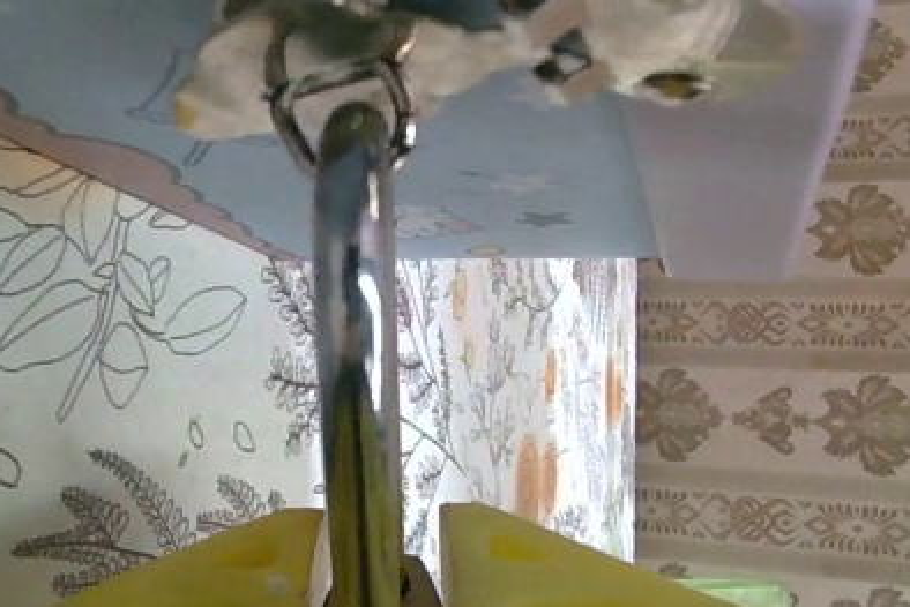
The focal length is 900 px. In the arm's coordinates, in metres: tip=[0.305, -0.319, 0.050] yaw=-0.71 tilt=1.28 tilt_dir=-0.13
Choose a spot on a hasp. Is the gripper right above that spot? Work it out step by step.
Hasp: at (315, 49)
Where the gripper would land: (119, 529)
Gap right in the image ≈ -0.039 m, ignoring height (the point only appears right of the landing spot because of the viewpoint)
Gap up in the image ≈ 0.042 m
Image right, in the arm's axes = (cos(yaw), sin(yaw)) = (cos(-0.71), sin(-0.71)) = (0.758, -0.652)
Image up, in the arm's axes = (-sin(yaw), cos(yaw)) = (0.652, 0.758)
Move = gap right × image right + gap up × image up = -0.039 × (0.758, -0.652) + 0.042 × (0.652, 0.758) = (-0.002, 0.057) m
New position = tip + move = (0.305, -0.319) + (-0.002, 0.057) = (0.303, -0.262) m
Length of the move = √((-0.002)² + 0.057²) = 0.057 m
Lined up (within 0.02 m)? 0.057 ≥ 0.02, so no
